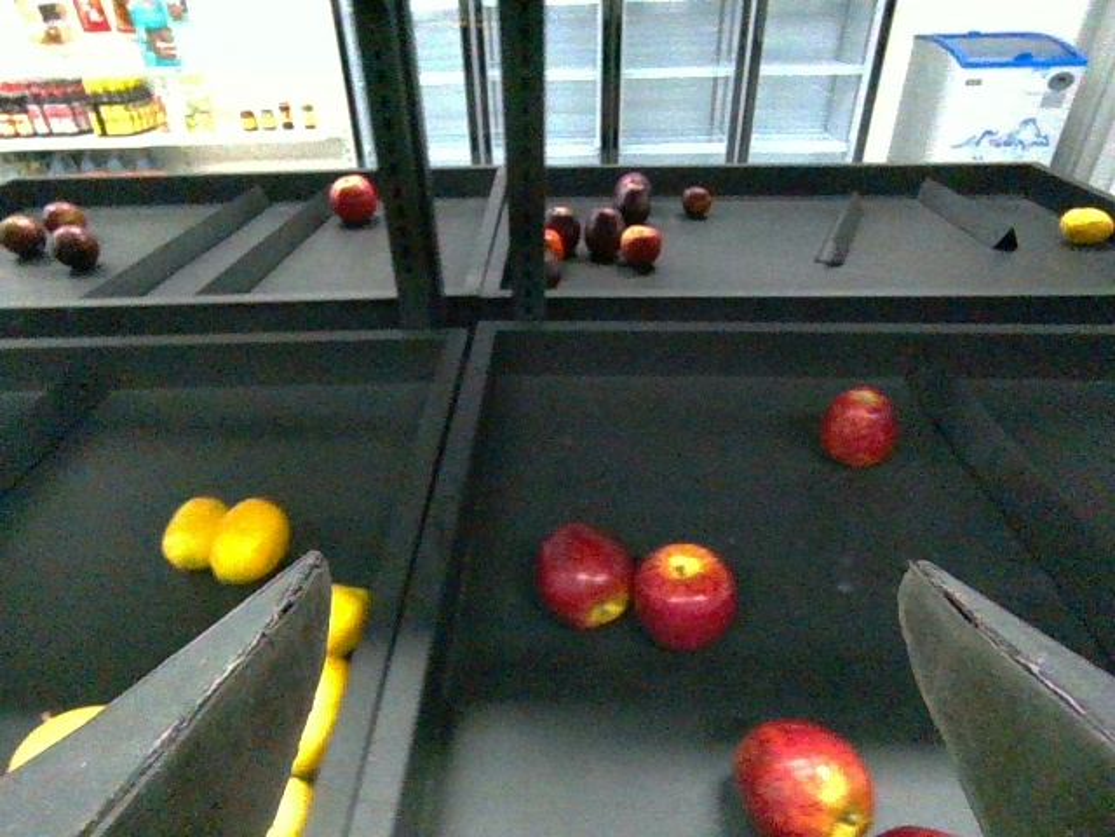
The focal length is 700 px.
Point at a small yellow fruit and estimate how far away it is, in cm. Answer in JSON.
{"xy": [253, 532], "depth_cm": 63.8}
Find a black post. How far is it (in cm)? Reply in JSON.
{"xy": [412, 248], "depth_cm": 85.8}
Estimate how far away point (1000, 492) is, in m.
0.72
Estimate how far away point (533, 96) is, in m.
0.77
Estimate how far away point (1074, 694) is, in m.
0.07
